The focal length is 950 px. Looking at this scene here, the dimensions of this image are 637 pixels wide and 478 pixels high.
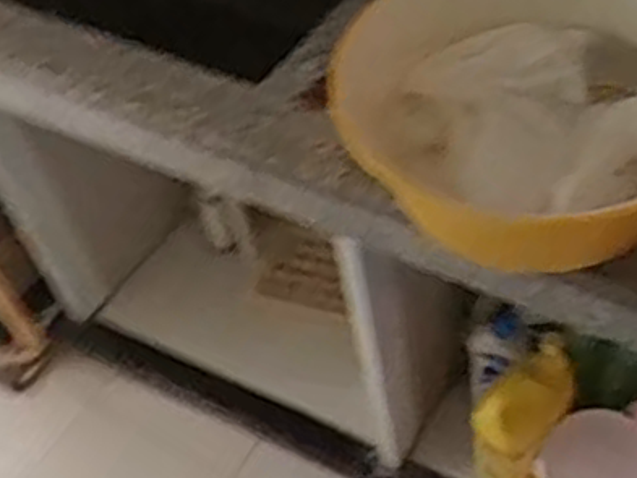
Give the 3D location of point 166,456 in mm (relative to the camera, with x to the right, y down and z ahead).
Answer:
(-259, 378, 1755)

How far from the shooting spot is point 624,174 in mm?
745

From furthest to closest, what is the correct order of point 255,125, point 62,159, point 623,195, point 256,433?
point 256,433 > point 62,159 > point 255,125 > point 623,195

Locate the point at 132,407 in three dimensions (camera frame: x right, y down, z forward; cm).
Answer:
(-32.4, 29.7, 178.8)

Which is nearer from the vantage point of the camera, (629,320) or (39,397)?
(629,320)

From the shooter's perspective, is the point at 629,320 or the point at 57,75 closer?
the point at 629,320

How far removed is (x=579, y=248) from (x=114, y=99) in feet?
1.75

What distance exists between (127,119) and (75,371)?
0.93 m

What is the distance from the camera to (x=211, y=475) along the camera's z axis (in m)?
1.73

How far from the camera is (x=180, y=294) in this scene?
1.77m

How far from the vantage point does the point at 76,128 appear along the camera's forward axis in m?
1.11

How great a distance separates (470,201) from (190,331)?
42.82 inches

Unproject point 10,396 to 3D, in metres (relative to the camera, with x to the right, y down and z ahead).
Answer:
(-0.556, 0.285, 1.882)

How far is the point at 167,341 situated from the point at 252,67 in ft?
1.67

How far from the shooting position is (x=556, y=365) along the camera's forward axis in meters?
1.35

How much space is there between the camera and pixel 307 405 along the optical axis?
1671 mm

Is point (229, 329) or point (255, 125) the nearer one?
point (255, 125)

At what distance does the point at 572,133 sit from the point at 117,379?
1241 mm

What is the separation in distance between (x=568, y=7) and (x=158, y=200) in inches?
39.51

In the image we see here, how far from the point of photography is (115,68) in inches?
40.57

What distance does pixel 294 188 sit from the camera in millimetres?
941

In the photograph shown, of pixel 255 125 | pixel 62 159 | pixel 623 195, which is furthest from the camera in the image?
pixel 62 159

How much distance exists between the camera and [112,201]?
1.65 metres
